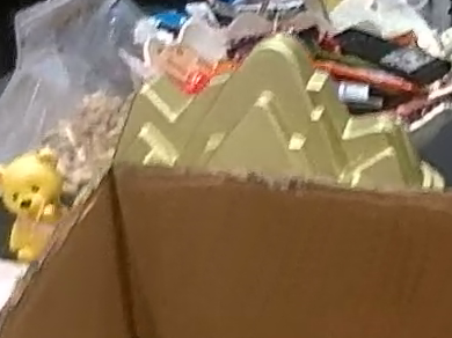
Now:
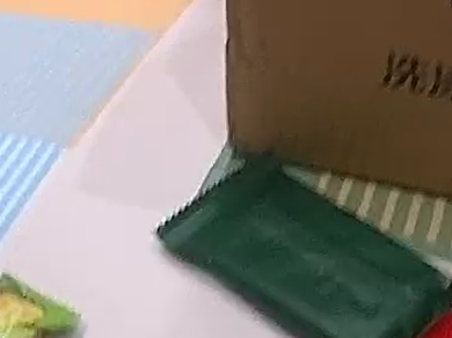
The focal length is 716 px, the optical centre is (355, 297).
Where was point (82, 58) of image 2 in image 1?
out of view
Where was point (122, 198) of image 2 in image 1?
out of view
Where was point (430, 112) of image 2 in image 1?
out of view
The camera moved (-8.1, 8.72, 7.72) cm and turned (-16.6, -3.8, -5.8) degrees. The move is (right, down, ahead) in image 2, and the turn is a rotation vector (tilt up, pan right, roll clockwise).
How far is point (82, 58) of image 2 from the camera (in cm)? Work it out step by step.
In image 1: out of view, so can't triangulate
Depth ≈ 29.3 cm
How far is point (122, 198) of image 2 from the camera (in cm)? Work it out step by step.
In image 1: out of view, so can't triangulate
Depth ≈ 24.5 cm
